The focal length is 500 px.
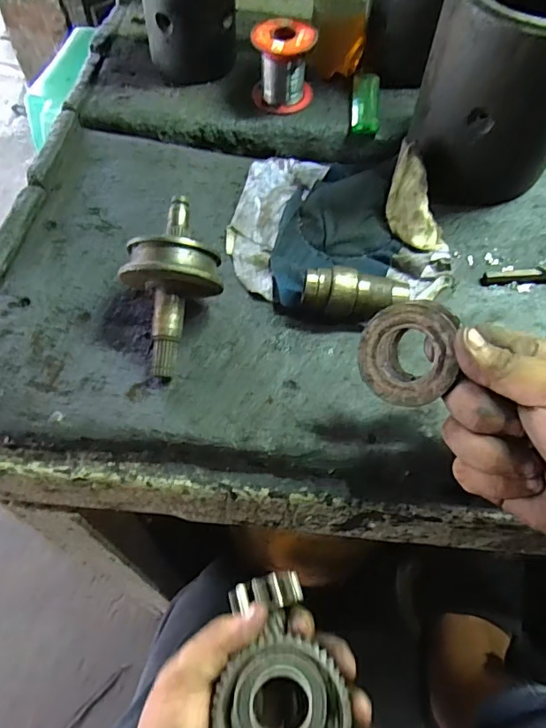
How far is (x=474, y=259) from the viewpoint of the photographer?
372 mm

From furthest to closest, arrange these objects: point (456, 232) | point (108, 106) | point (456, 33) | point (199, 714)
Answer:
point (108, 106)
point (456, 232)
point (456, 33)
point (199, 714)

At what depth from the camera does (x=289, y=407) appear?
309 millimetres

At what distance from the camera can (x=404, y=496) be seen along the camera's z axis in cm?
30.2

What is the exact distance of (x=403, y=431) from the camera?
0.977 ft

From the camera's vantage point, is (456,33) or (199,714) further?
(456,33)

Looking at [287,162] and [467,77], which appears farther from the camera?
[287,162]

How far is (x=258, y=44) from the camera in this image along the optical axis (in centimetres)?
40.2

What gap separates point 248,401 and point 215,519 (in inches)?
3.52

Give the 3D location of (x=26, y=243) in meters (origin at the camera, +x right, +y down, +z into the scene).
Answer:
(-0.178, -0.087, 0.358)

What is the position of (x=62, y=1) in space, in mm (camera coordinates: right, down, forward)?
(-666, -1146, 1569)

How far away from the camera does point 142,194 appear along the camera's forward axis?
1.283 feet

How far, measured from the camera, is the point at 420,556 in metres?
0.705

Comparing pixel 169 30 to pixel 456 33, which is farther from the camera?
pixel 169 30

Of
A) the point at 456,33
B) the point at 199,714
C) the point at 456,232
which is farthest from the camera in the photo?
the point at 456,232

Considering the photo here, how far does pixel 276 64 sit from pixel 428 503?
36.9 centimetres

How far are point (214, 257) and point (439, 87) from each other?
7.79 inches

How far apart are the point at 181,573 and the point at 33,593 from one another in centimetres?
52.0

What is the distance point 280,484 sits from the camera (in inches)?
12.00

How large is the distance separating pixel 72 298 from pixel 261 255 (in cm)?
13.6

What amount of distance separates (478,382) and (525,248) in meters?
0.201

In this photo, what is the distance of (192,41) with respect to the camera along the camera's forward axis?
0.424 meters

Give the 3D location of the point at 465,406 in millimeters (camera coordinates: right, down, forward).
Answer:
(90, 20, 233)
